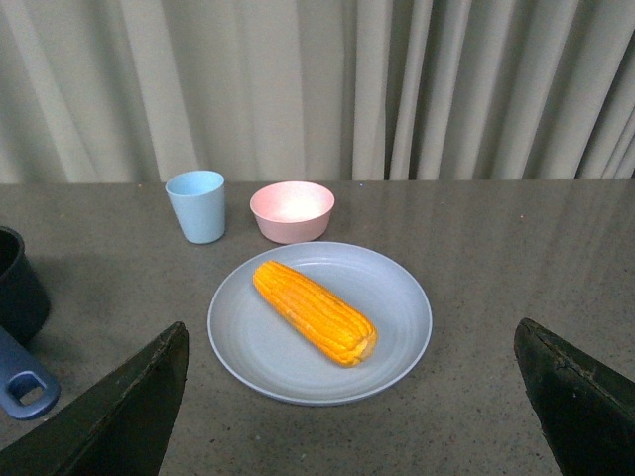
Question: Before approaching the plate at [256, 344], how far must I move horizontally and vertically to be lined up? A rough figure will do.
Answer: left 7 centimetres, then down 21 centimetres

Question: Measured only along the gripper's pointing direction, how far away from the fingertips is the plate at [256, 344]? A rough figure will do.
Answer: around 21 centimetres

